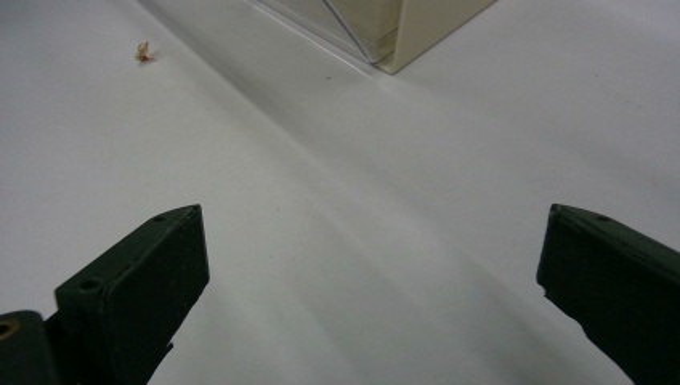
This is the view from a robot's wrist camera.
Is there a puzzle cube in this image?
no
